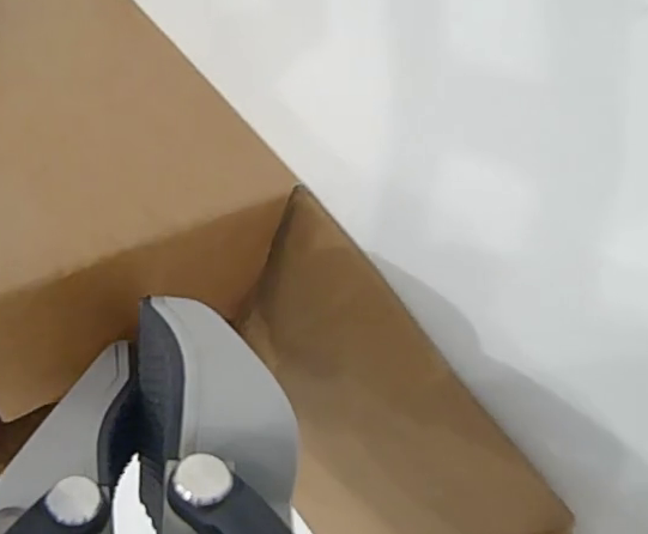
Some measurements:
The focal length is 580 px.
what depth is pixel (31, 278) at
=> 88 millimeters
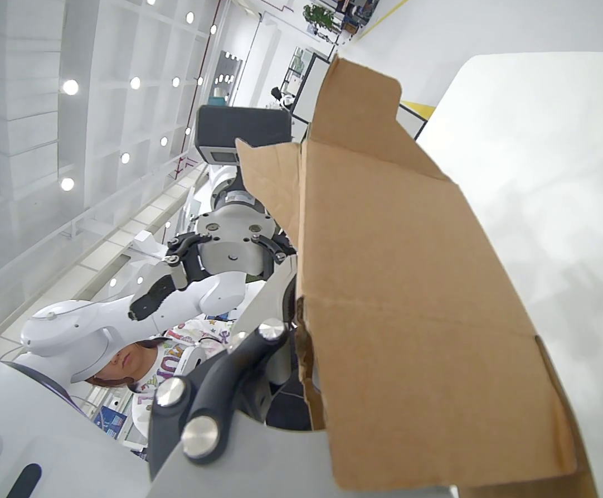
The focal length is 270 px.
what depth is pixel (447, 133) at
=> 415 millimeters
